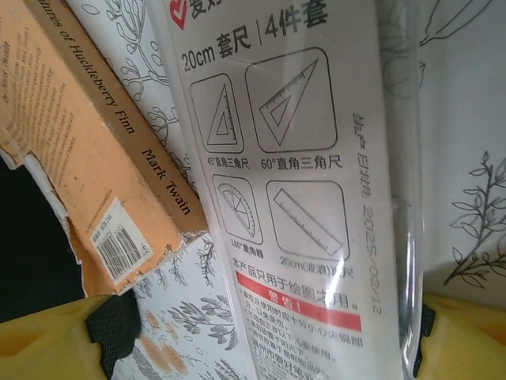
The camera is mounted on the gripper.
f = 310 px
Prompt: If someone looked at this image through the back of the sheet, on which side of the packet at (292, 199) would they see the orange book at (88, 158), left or right?
Response: right

Prompt: Which way should the wrist shift in the image, right or left, to go from hovering above the orange book at (88, 158) to hovering above the packet at (292, 199)?
Response: right

Prompt: If the rule is 'grab the packet at (292, 199) unless it is farther from the camera than the orange book at (88, 158)', should the packet at (292, 199) be grabbed?
Response: yes

